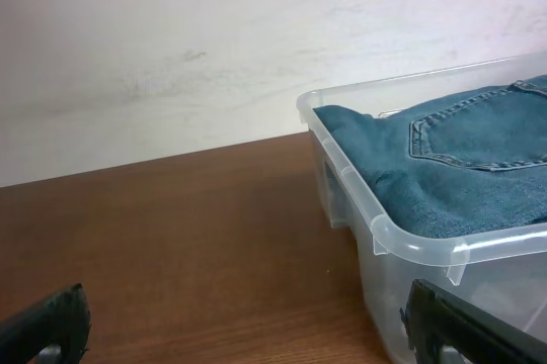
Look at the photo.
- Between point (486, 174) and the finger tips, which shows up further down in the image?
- The finger tips are further down in the image.
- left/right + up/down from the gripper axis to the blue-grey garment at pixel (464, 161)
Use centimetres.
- Go 17.4 centimetres to the right and 2.9 centimetres down.
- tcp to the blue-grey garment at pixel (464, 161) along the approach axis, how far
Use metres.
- Approx. 0.175 metres.
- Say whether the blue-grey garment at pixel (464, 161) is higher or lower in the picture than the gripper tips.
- The blue-grey garment at pixel (464, 161) is higher in the picture.
